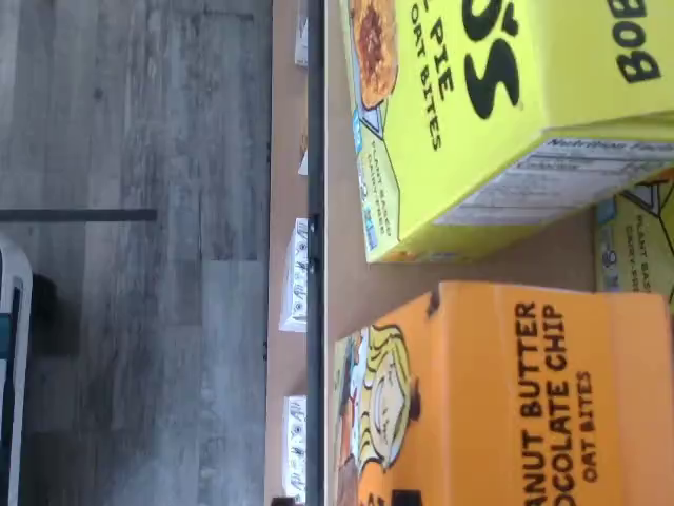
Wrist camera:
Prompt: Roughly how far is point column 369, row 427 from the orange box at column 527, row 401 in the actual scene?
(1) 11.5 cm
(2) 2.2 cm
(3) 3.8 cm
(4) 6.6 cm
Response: (4) 6.6 cm

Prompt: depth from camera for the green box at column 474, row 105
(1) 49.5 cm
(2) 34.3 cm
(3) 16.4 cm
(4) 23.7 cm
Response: (3) 16.4 cm

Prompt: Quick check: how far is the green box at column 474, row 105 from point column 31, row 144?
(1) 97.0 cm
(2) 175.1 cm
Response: (1) 97.0 cm

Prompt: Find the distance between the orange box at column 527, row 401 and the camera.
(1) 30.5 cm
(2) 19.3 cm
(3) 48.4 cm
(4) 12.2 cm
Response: (4) 12.2 cm

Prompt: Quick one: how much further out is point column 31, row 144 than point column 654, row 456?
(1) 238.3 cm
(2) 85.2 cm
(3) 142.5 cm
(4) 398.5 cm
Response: (2) 85.2 cm

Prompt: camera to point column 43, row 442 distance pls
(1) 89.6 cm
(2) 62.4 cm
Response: (1) 89.6 cm

